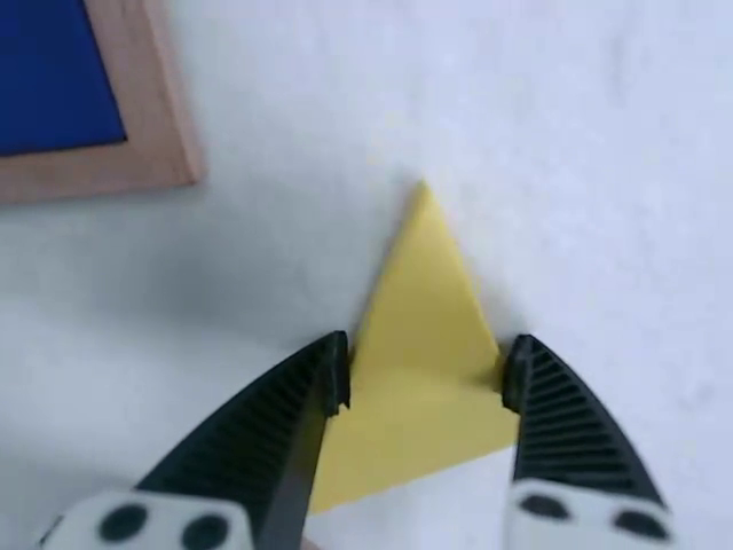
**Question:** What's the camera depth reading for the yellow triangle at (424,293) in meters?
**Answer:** 0.111 m

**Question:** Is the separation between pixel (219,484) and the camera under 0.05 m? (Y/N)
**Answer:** N

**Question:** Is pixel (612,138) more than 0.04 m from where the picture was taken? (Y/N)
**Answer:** Y

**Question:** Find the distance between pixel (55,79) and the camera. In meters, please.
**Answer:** 0.087 m

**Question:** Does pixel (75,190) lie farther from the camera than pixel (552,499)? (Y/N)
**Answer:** Y

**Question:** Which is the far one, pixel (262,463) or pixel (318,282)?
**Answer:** Pixel (318,282)

